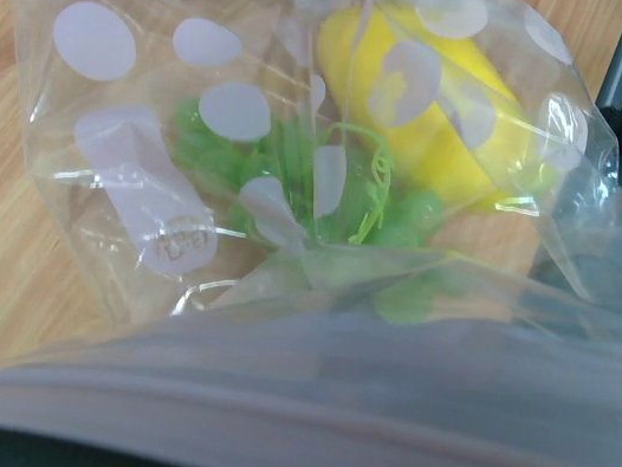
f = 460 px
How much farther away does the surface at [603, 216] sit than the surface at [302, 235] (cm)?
roughly 3.4 cm
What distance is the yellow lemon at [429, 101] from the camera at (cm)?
roughly 19.7 cm
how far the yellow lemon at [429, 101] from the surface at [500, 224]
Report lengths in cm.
roughly 7.4 cm
